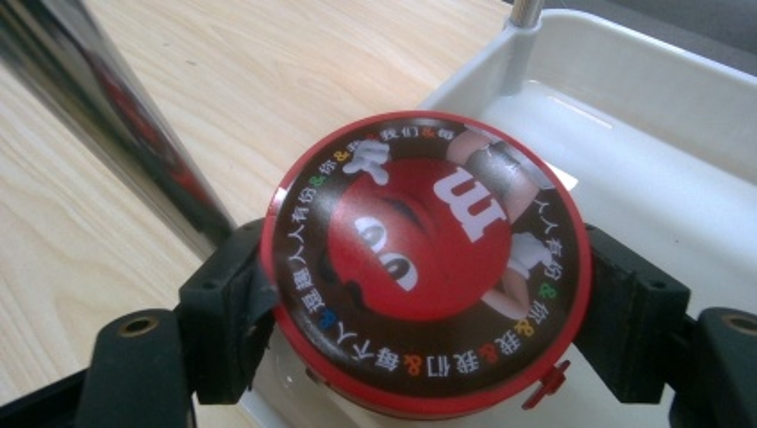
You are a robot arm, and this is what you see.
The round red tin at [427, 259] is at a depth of 7.6 centimetres.
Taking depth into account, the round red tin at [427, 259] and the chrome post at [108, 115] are 5.7 centimetres apart.
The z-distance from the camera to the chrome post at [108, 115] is 5.4 centimetres.
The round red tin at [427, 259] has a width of 6.5 centimetres.
